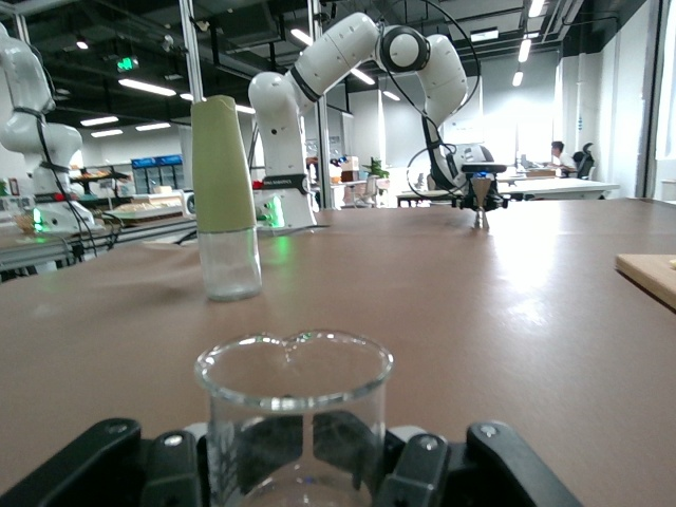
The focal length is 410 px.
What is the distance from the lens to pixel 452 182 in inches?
41.68

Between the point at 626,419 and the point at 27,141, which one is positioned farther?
the point at 27,141

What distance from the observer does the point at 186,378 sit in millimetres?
295

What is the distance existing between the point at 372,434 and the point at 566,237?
776 millimetres

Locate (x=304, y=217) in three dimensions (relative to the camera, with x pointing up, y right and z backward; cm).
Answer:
(10.1, -9.5, -108.0)

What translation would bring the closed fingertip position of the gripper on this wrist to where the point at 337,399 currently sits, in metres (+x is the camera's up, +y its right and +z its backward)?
(0.021, 0.010, 0.055)

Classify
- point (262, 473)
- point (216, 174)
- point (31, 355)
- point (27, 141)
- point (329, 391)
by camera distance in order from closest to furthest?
point (262, 473) → point (329, 391) → point (31, 355) → point (216, 174) → point (27, 141)

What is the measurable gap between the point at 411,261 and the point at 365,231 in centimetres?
38.9

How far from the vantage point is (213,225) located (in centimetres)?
47.4

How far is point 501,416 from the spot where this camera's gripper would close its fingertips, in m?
0.12

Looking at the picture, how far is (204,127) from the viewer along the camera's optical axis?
0.47m

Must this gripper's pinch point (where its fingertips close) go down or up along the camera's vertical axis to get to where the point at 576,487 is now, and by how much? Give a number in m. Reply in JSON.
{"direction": "down", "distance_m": 0.040}

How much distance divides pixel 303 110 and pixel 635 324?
909 mm

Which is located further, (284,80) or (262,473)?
(284,80)

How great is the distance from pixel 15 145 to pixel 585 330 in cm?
173.0

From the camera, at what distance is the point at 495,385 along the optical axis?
0.26 meters

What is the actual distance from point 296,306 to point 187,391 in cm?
18.6

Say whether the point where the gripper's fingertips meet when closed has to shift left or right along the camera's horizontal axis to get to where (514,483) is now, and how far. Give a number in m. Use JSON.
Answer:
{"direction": "right", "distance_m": 0.052}

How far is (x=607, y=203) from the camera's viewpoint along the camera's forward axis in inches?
51.87

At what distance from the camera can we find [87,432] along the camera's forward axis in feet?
0.36

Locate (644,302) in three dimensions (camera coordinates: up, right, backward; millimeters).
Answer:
(-46, 294, -392)

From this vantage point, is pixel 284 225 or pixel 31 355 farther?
pixel 284 225

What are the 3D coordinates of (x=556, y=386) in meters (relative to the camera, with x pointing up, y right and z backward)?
(-0.082, 0.136, -0.255)

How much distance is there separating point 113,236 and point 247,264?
1.24 metres

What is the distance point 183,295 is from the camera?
1.717 feet

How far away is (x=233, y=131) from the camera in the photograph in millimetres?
476

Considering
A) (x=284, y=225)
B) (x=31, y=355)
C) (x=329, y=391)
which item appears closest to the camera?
(x=329, y=391)
